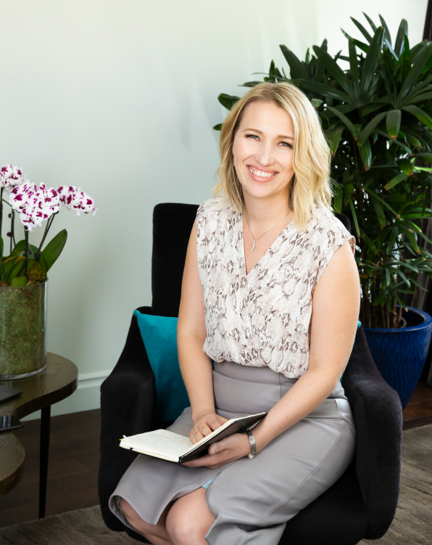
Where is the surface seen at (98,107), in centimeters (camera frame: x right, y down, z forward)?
(-51, -71, 235)

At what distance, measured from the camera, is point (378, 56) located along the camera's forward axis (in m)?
2.20

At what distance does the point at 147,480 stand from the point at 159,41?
194 cm

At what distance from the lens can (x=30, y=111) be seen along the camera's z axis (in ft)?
7.20

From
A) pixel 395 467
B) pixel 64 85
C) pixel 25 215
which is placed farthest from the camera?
pixel 64 85

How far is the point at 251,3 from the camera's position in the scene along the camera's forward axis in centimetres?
266

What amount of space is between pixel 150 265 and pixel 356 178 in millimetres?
1057

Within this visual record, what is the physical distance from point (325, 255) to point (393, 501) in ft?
1.90

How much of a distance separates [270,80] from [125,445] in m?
1.92

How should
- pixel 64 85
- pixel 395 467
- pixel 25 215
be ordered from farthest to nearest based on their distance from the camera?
pixel 64 85 → pixel 25 215 → pixel 395 467

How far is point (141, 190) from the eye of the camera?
253 centimetres

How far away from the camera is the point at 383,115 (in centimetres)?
211

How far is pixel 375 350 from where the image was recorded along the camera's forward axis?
247cm

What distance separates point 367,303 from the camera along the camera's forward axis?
2.59 meters

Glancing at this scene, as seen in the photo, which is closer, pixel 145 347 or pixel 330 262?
pixel 330 262

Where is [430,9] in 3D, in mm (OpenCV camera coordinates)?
(1278, -1565, 3229)

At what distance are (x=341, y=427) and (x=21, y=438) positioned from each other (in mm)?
1486

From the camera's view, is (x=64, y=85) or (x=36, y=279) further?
(x=64, y=85)

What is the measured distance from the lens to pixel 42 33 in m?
2.16

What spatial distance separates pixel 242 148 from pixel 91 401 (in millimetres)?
1613

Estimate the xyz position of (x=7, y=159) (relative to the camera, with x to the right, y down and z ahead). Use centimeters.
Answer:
(-84, -46, 219)

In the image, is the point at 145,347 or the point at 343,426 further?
the point at 145,347

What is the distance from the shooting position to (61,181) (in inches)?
92.0
